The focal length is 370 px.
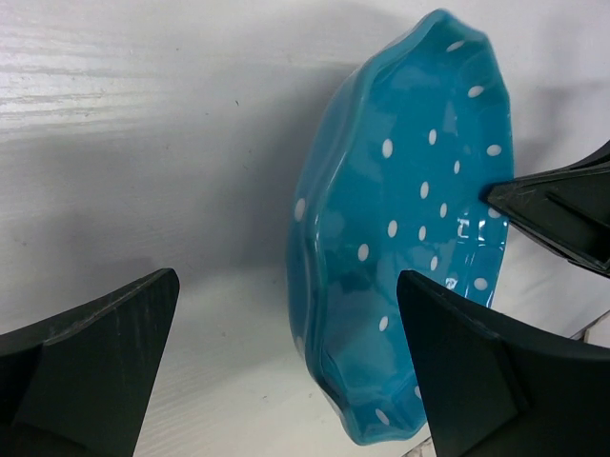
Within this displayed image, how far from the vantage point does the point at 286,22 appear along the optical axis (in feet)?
0.609

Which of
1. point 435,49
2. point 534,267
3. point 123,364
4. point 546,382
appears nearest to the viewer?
point 546,382

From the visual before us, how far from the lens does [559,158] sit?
1.186 feet

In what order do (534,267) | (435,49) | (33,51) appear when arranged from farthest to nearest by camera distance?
(534,267), (435,49), (33,51)

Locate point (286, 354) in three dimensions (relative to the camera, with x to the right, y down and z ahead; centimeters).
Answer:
(-0.9, 7.3, 22.7)

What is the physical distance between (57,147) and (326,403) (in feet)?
0.713

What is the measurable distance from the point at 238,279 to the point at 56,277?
8.3 cm

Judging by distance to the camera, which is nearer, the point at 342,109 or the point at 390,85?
the point at 342,109

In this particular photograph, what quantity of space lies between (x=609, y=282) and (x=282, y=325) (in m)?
0.511

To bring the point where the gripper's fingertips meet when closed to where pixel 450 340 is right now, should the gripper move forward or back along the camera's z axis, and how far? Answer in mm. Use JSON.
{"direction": "back", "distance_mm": 50}

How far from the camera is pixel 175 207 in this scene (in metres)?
0.174

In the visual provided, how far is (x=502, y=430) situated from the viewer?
0.075m

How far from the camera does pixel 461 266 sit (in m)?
0.250

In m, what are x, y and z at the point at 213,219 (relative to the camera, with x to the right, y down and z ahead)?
(-0.043, -0.008, 0.185)

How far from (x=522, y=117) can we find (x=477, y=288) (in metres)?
0.165

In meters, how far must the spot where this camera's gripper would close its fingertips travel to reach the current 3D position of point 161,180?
0.074

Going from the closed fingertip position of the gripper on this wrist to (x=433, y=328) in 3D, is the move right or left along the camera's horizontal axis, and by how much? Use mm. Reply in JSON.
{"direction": "right", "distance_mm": 45}

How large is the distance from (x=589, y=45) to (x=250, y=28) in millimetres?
355

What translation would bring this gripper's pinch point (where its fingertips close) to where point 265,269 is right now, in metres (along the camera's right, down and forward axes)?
(-0.014, 0.003, 0.058)

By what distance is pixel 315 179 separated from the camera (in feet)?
0.399

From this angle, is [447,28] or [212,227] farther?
[212,227]

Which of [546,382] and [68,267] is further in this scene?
[68,267]

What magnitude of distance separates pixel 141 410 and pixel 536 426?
109 millimetres

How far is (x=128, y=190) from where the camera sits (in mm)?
162

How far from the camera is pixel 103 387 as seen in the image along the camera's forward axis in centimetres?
9.5

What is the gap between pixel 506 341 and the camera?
0.248 feet

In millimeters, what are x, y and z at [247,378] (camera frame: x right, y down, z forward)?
(-31, 83, 215)
